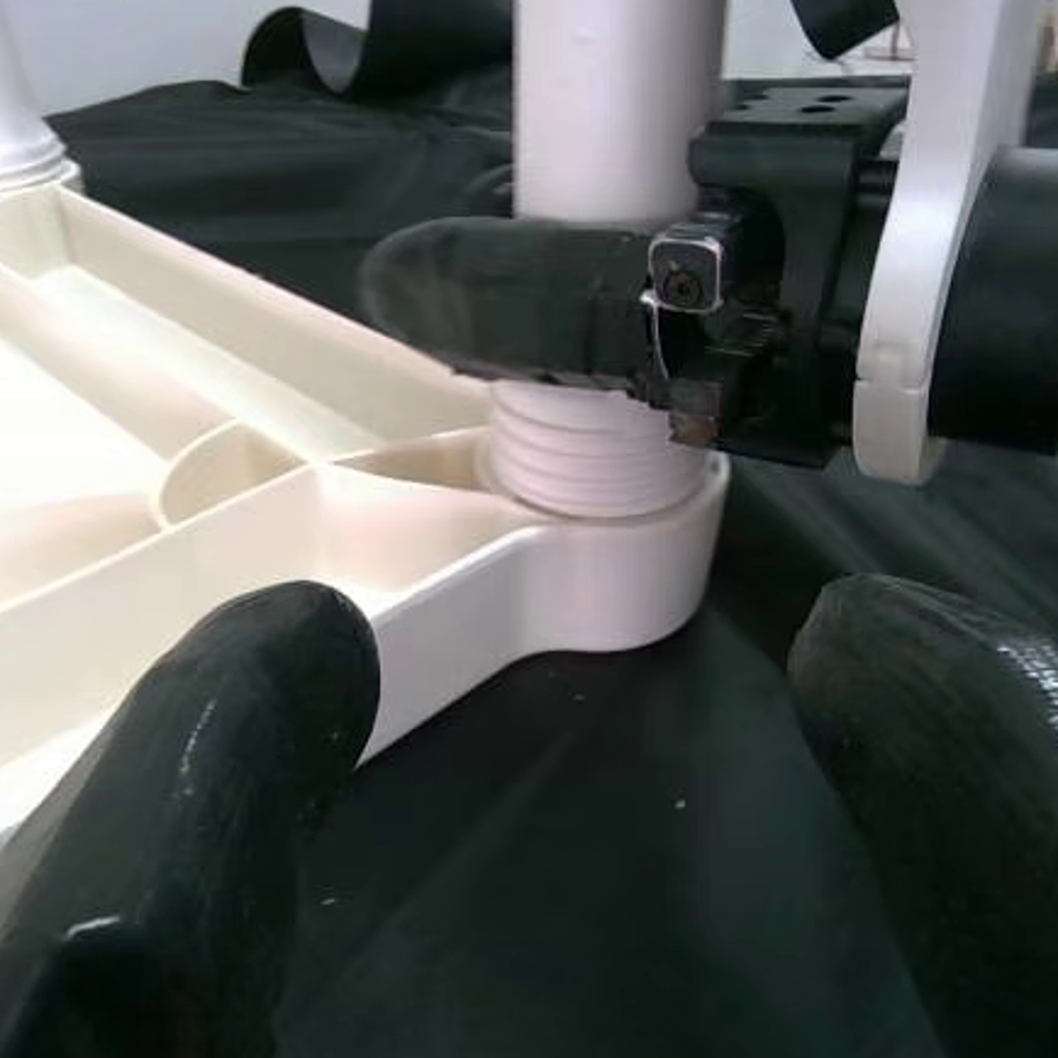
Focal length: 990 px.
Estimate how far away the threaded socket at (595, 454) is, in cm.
20.8
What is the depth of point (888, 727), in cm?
8.2
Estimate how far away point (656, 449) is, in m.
0.193
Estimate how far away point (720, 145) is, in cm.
15.4
